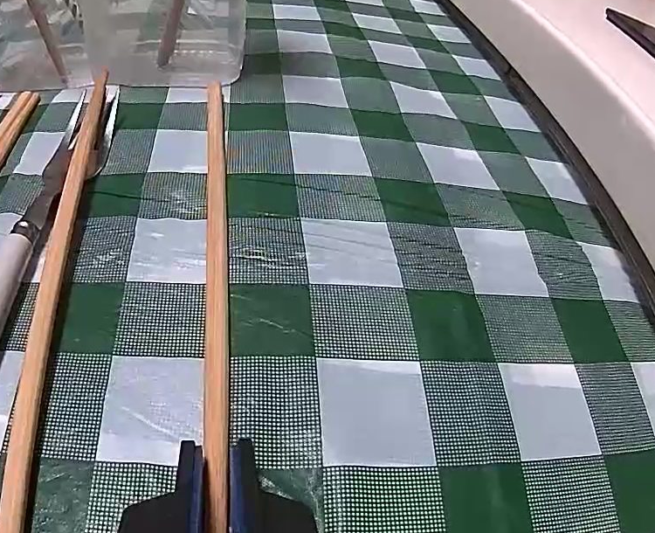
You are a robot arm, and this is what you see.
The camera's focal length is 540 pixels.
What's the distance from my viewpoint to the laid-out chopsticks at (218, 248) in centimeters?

17.4

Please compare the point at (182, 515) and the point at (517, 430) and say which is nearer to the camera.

point at (182, 515)

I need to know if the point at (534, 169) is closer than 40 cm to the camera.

Yep.

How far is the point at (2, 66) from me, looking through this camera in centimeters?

23.3

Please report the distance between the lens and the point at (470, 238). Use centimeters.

19.7

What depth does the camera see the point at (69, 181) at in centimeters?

17.7

